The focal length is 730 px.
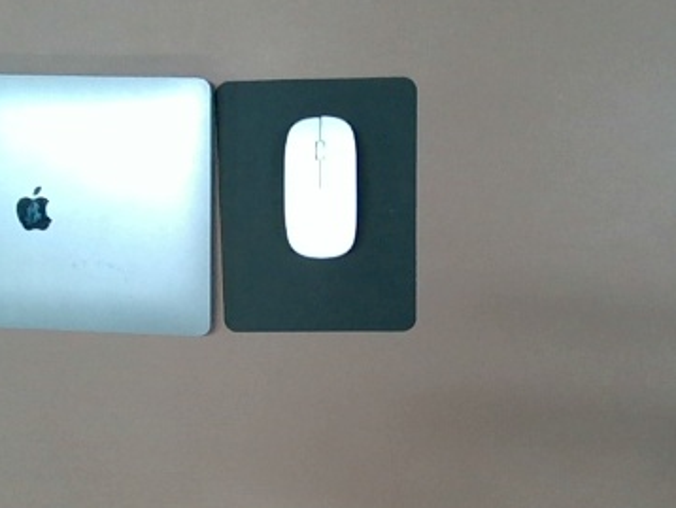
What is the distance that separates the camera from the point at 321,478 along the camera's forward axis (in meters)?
0.638

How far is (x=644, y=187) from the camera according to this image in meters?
0.605

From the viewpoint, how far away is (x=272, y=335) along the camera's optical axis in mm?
628

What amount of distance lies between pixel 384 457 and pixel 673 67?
1.314 feet

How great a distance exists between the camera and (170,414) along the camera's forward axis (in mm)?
638

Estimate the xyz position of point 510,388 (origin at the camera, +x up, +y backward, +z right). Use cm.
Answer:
(-11.6, -62.5, 14.9)

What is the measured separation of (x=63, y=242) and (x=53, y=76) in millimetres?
136

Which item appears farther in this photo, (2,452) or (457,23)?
(2,452)

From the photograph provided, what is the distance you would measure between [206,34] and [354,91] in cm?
12.7

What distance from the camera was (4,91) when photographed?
614 millimetres

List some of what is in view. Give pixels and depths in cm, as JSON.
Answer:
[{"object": "laptop", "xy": [27, 201], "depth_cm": 62.1}]

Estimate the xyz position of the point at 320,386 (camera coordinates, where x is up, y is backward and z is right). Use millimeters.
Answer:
(-116, -631, -16)

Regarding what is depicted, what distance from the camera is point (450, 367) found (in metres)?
0.625

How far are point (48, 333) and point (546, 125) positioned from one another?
0.458 m

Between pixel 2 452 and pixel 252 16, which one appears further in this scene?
pixel 2 452

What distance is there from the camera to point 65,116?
0.613m

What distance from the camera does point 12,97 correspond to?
2.015 ft
